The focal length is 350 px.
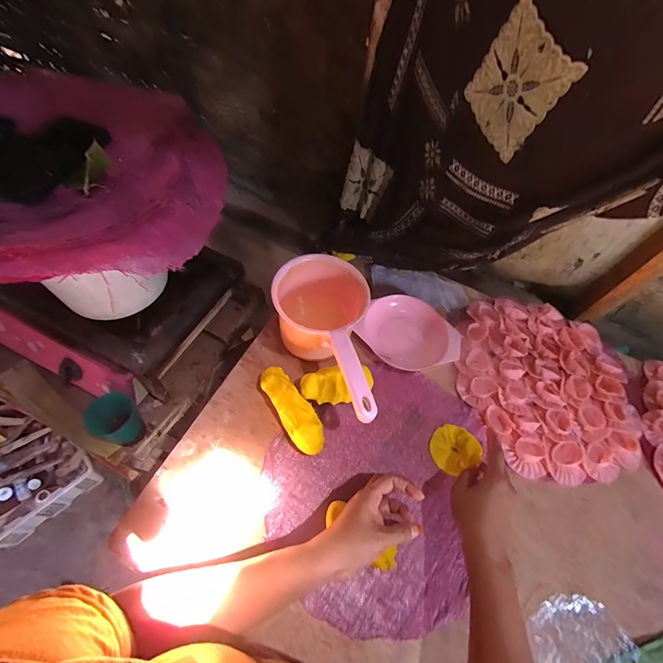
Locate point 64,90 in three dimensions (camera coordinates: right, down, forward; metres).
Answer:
(-0.484, -0.438, 0.636)

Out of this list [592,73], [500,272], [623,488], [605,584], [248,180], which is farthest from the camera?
[248,180]

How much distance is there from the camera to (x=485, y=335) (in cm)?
64.3

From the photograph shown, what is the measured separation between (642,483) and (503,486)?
29.7 centimetres

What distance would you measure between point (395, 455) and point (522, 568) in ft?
0.710

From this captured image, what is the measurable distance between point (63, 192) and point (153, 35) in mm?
624

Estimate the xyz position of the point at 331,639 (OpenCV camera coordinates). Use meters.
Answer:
(0.000, 0.359, 0.408)

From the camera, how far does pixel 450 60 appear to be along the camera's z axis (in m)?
0.460

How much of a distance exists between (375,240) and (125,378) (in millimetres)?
548

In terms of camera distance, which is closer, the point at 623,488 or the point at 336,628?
the point at 336,628

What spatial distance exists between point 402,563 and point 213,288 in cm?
58.3

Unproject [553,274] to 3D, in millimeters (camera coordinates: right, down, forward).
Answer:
(486, -125, 765)

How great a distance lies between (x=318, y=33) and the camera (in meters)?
0.638

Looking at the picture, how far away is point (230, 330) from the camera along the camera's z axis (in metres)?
0.849

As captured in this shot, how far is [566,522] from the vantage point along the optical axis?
19.98 inches

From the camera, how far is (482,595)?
0.370 meters

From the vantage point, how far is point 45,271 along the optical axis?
376 millimetres

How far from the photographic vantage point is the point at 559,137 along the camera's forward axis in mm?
474

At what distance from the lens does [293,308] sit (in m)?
0.575

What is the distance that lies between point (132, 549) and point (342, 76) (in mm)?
834

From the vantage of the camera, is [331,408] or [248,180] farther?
[248,180]

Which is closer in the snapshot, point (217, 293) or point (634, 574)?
point (634, 574)

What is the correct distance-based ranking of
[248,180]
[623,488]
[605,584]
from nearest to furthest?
[605,584]
[623,488]
[248,180]
